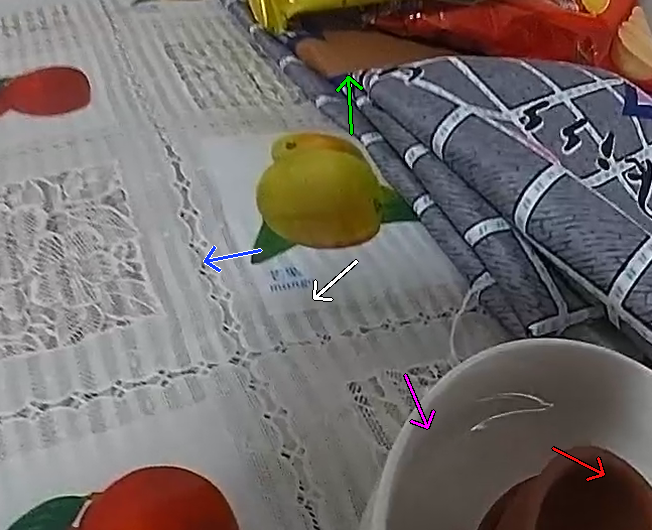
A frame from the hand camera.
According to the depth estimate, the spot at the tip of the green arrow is 0.306 metres from the camera.
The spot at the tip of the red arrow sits 0.132 metres from the camera.
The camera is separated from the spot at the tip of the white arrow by 0.218 metres.
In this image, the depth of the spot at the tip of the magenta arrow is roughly 0.126 metres.
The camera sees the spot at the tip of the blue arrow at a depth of 0.219 metres.
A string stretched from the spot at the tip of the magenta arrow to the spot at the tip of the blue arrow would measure 0.119 metres.
